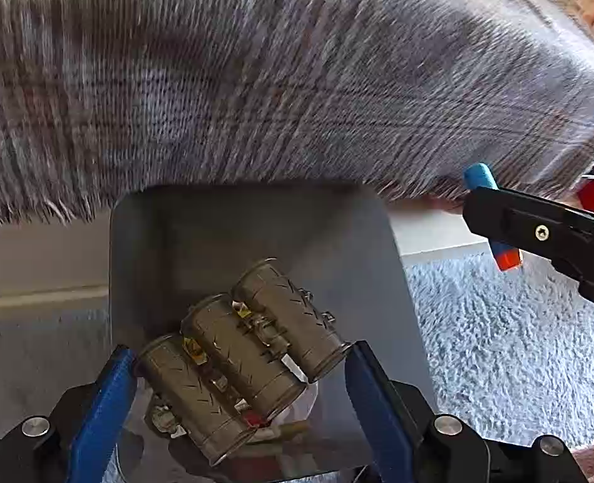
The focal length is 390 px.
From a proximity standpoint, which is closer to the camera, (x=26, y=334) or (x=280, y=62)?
(x=280, y=62)

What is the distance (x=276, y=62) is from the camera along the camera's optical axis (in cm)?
16.4

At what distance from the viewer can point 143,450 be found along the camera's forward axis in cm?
16.8

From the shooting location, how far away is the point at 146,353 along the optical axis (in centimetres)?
10.4

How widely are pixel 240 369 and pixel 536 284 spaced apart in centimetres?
69.8

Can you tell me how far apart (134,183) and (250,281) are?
132mm

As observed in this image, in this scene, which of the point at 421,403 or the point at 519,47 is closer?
the point at 421,403

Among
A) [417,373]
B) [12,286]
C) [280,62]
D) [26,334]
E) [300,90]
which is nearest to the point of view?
[280,62]

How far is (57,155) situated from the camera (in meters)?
0.17

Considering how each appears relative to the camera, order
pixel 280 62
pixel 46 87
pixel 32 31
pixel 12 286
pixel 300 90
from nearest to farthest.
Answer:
pixel 32 31
pixel 46 87
pixel 280 62
pixel 300 90
pixel 12 286

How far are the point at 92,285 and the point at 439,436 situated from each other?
1.262ft

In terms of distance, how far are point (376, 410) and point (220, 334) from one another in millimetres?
51

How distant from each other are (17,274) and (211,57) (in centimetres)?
31.3

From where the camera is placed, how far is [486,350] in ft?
1.72

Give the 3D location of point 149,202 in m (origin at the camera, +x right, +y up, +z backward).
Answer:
(-0.093, 0.026, -0.233)

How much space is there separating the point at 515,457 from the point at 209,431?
8.1 centimetres

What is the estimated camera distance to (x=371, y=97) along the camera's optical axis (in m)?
0.20

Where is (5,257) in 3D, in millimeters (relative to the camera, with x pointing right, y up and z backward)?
(-272, -13, -288)

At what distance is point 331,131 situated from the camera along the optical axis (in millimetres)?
222

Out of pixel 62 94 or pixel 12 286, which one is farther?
pixel 12 286

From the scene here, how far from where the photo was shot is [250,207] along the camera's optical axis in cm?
25.2

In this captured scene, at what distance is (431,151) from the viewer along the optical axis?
0.27m

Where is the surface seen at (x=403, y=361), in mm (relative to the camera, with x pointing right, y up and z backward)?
(68, -73, -228)
